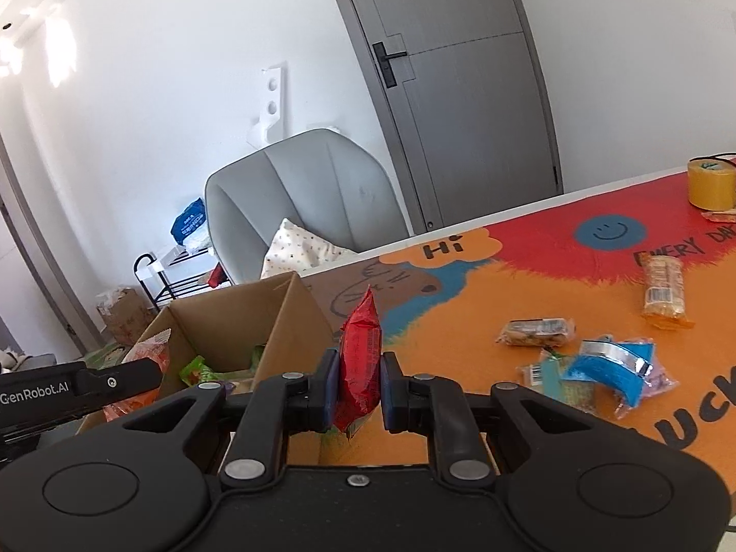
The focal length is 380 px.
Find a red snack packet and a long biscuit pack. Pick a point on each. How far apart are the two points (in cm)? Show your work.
Red snack packet: pixel (360, 365), depth: about 12.3 cm
Long biscuit pack: pixel (663, 288), depth: about 24.8 cm
Gap across the image: about 25.8 cm
Depth gap = 24.8 - 12.3 = 12.5 cm
Straight-line distance = sqrt(gap across the image^2 + depth gap^2) = sqrt(25.8^2 + 12.5^2) = 28.7 cm
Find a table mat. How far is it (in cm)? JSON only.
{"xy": [455, 334], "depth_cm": 34.4}
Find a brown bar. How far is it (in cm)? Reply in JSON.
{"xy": [537, 332], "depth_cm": 28.1}
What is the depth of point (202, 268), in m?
2.173
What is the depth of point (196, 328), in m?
0.366
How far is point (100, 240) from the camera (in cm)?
221.0
